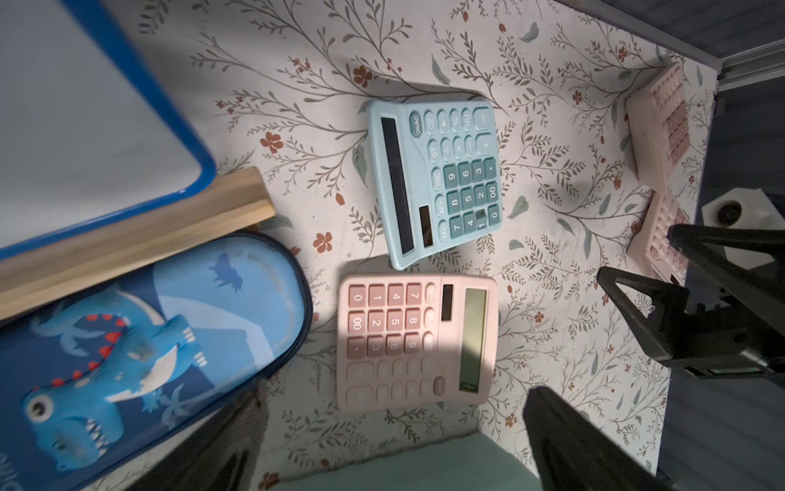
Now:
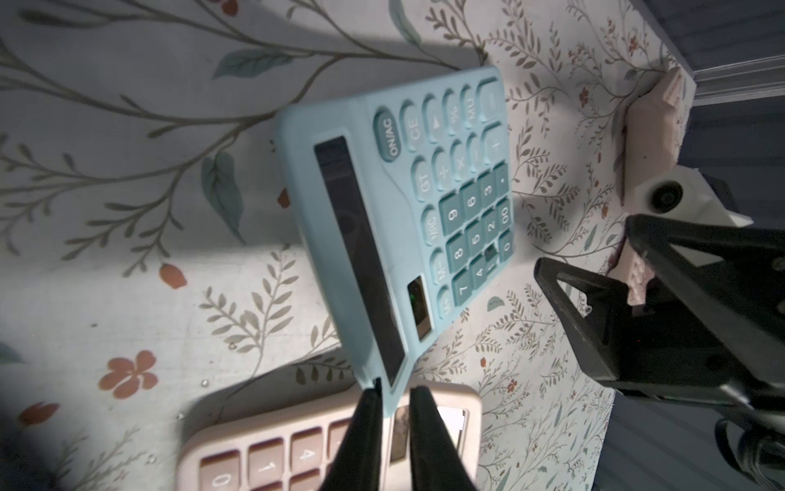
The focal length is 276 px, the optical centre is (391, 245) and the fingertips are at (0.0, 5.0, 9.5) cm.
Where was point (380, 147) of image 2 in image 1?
[411, 129]
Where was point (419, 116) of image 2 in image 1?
[434, 118]
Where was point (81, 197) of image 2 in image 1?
[314, 163]
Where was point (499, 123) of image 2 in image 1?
[488, 133]
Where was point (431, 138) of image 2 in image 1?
[441, 131]
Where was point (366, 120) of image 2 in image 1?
[406, 115]
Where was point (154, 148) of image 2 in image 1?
[337, 144]
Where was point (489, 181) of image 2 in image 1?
[480, 165]
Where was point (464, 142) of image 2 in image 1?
[462, 138]
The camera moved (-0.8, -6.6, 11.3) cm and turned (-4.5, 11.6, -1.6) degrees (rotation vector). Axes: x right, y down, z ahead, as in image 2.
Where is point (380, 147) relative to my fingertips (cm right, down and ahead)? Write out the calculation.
In image 1: (411, 129)
Lens distortion: small, but non-square pixels can throw off triangulation
Depth ~ 9.8 cm
Right of the camera ~ -0.4 cm
Down from the camera ~ -3.2 cm
From the fingertips = (right, down, depth) - fingertips = (-0.4, -3.2, 9.8) - (0.0, 5.0, 9.5) = (-0.4, -8.2, 0.3) cm
Would the fingertips close on that exact spot? no
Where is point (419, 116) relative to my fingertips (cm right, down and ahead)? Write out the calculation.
In image 1: (434, 118)
Lens distortion: small, but non-square pixels can throw off triangulation
Depth ~ 11.0 cm
Right of the camera ~ 1.1 cm
Down from the camera ~ -4.8 cm
From the fingertips = (right, down, depth) - fingertips = (1.1, -4.8, 11.0) - (0.0, 5.0, 9.5) = (1.1, -9.8, 1.5) cm
Would the fingertips close on that exact spot? no
